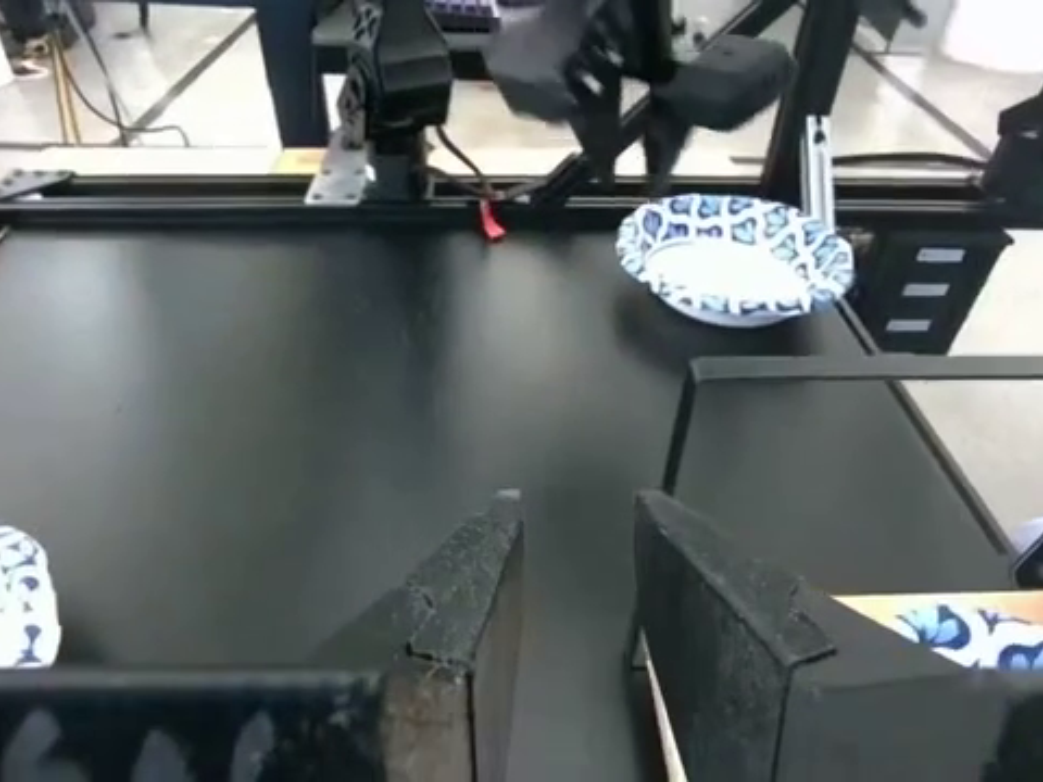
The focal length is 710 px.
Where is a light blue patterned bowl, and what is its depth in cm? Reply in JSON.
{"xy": [739, 259], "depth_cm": 60.6}
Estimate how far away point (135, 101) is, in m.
3.04
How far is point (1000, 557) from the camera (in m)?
0.39
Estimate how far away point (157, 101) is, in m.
3.04
